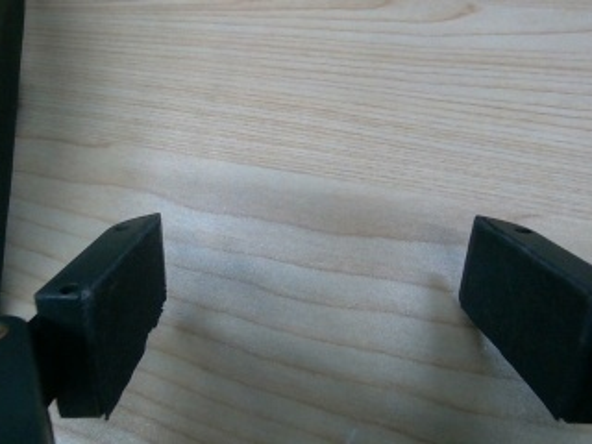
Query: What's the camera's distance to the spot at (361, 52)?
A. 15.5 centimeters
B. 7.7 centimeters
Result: A
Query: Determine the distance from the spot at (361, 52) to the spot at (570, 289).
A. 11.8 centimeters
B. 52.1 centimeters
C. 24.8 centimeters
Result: A
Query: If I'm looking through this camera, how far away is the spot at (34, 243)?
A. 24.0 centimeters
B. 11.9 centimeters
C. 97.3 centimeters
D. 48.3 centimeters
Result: B
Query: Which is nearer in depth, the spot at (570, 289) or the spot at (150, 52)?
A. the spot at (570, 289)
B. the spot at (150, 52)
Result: A
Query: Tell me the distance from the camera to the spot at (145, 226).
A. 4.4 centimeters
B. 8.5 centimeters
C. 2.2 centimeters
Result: B
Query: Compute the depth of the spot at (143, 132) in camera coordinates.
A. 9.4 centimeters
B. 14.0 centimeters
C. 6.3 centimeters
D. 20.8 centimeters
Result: B
